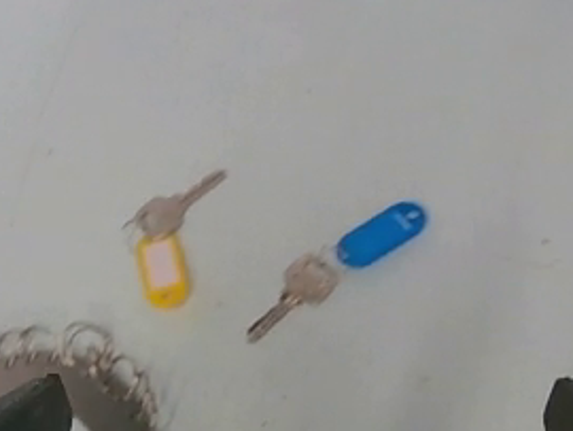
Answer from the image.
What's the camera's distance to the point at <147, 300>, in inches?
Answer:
Approx. 16.7 in.
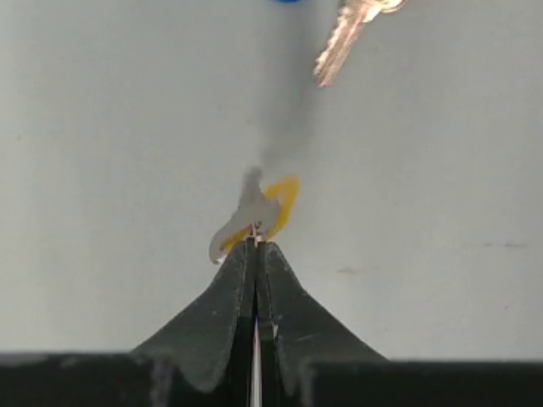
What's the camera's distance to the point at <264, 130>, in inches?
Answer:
Approx. 8.7 in.
